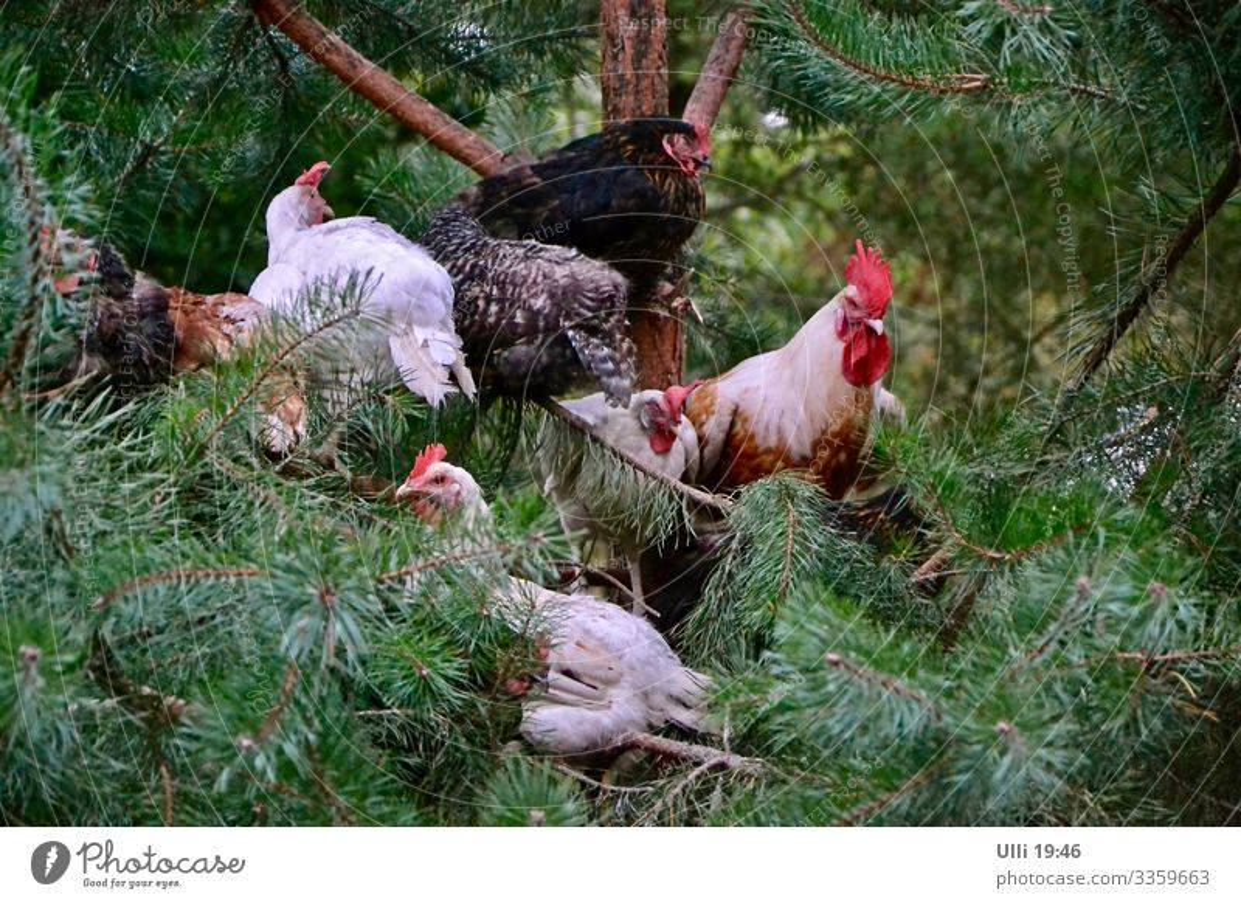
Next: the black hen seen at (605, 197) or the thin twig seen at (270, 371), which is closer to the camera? thin twig
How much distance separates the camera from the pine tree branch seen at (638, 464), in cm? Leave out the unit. 368.6
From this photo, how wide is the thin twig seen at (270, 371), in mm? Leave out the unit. 12
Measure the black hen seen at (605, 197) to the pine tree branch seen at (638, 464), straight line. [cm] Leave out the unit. 42.0
